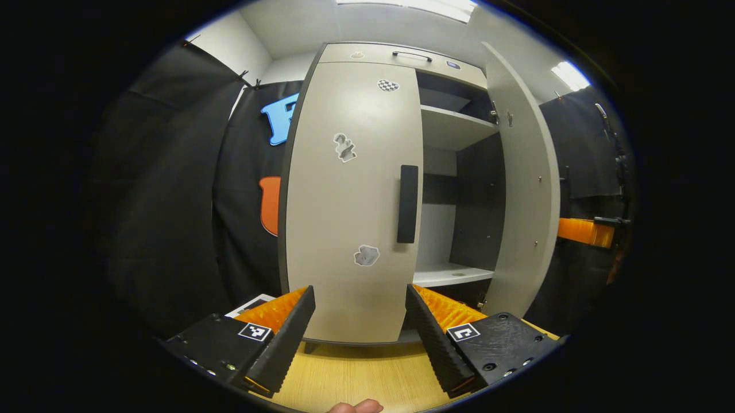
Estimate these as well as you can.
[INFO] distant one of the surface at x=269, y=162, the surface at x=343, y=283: The surface at x=269, y=162
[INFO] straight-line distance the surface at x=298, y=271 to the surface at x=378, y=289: 6 inches
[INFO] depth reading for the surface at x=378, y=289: 13 inches
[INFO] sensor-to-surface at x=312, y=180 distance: 12 inches
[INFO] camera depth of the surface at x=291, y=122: 12 inches
